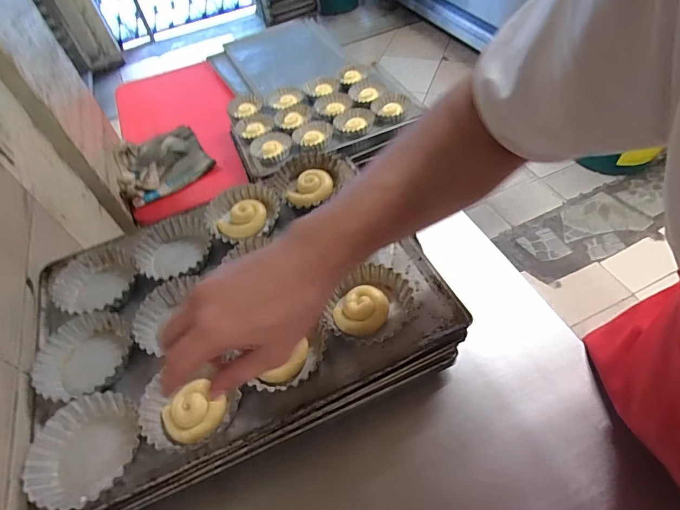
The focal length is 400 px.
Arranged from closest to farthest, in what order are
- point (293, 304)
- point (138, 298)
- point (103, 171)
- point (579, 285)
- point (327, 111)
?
1. point (293, 304)
2. point (138, 298)
3. point (103, 171)
4. point (327, 111)
5. point (579, 285)

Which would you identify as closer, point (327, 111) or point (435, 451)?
point (435, 451)

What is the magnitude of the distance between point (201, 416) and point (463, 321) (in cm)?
28.1

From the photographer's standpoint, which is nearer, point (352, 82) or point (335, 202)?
point (335, 202)

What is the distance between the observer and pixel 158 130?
1.618m

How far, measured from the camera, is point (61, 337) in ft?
1.510

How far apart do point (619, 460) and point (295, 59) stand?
1493 mm

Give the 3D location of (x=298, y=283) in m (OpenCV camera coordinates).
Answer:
(-0.029, 0.020, 0.285)

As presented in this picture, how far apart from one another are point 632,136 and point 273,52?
57.64 inches

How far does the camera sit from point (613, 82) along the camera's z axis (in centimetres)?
22.5

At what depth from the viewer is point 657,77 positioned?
0.691 ft

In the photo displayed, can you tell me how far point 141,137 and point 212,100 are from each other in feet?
1.147

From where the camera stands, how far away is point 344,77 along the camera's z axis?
1.135 metres

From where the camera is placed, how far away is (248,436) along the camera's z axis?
1.266ft

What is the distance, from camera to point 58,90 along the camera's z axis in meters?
0.861

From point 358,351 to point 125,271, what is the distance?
0.330m

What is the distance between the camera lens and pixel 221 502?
460 mm

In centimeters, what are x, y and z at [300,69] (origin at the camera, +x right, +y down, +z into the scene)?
(-14.7, -68.4, 148.3)

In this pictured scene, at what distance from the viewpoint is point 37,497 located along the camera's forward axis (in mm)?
356

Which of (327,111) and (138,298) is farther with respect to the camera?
(327,111)

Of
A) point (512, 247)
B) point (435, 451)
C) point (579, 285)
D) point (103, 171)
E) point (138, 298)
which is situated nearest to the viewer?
point (435, 451)

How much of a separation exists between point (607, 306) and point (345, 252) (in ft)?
4.831

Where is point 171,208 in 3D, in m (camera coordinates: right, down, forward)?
(-0.435, -0.121, 1.036)
